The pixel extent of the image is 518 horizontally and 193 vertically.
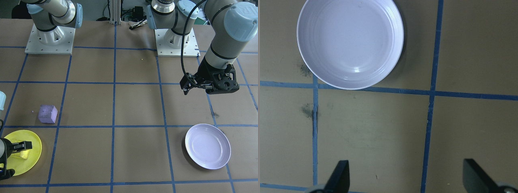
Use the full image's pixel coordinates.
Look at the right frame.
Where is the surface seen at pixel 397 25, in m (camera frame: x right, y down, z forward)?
(0.012, -0.129, 0.346)

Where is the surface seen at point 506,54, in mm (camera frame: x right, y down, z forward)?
(223, -79, 361)

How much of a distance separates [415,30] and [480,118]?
0.222 metres

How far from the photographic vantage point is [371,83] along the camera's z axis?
0.361 m

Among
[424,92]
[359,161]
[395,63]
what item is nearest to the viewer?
[395,63]

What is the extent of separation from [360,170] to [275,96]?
0.793 ft

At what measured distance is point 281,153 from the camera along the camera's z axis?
0.414 metres

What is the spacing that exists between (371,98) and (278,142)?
0.232 meters

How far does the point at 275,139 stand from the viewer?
40.9 cm

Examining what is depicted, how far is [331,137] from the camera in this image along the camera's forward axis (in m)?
0.402

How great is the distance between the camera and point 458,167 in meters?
0.400

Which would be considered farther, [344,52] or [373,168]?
[373,168]

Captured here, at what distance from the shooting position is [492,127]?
38.3 centimetres

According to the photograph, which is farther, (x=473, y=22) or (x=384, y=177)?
(x=384, y=177)

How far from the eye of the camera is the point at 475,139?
38.9 centimetres

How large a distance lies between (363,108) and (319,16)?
19.8 centimetres

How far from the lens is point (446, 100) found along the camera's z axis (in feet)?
1.245
